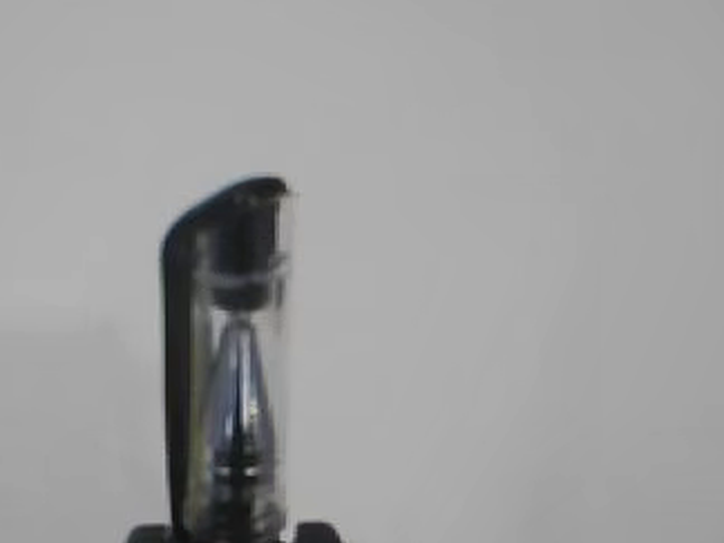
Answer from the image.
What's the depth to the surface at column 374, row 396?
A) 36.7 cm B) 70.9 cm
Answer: A
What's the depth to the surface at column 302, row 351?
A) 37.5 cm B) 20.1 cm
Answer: A
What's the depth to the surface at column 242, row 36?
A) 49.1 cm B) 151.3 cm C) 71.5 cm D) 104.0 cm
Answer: A
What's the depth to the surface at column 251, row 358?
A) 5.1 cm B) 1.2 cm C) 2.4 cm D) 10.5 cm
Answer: D
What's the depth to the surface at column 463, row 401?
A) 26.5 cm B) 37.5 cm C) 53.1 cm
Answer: B
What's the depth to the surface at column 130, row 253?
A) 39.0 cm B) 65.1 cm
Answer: A
